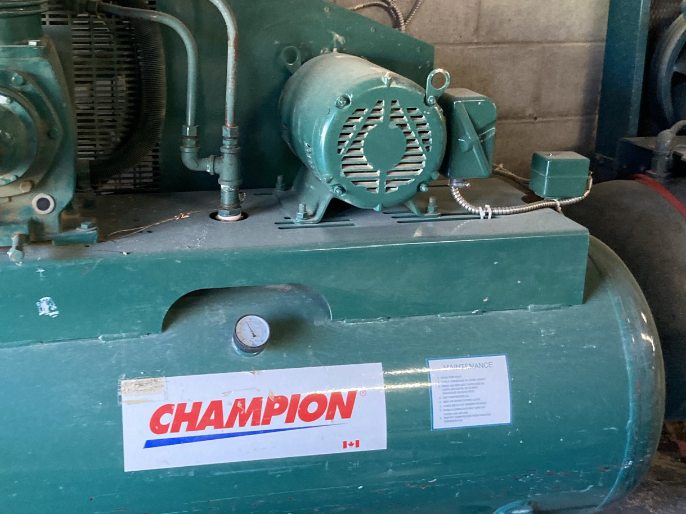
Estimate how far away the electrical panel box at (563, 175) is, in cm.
181.9
